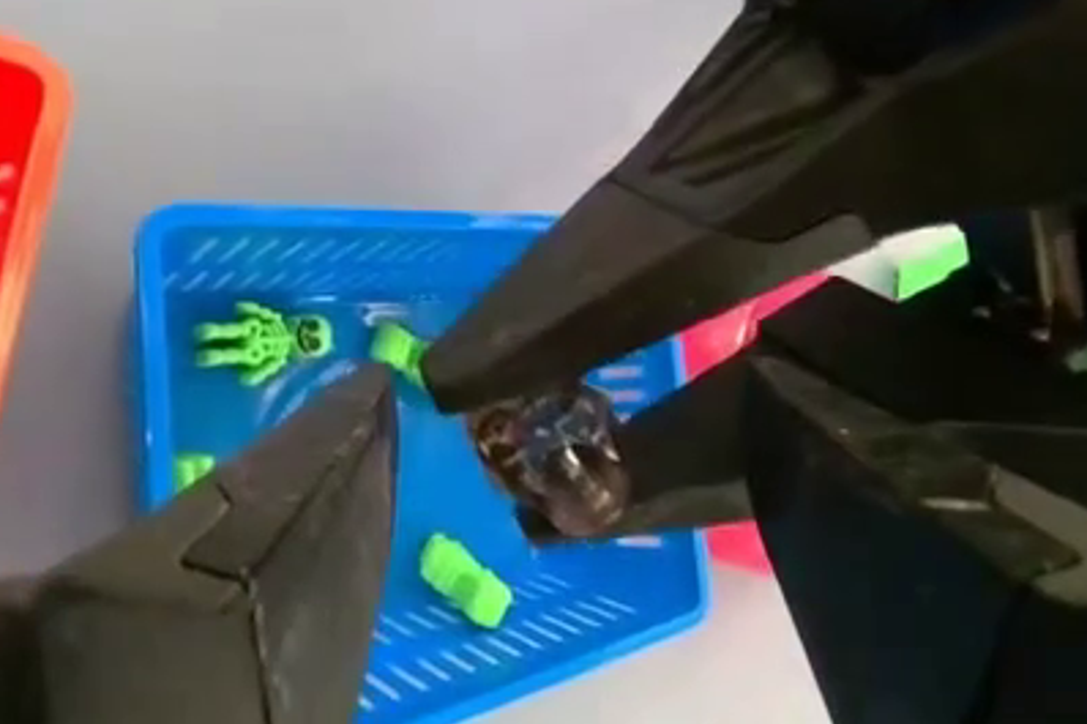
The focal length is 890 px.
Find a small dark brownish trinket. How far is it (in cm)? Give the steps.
Pixel: (544, 465)
Opposite edges: (537, 398), (569, 537)
Apparent size = √((569 − 537)² + (537 − 398)²) = 143 px
Actual size ≈ 1.8 cm
Distance = focal length × actual size / apparent size = 890 × 1.8 / 143 = 11.2 cm
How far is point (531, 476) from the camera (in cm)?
10.6
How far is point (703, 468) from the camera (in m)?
0.11
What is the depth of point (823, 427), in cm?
8.4
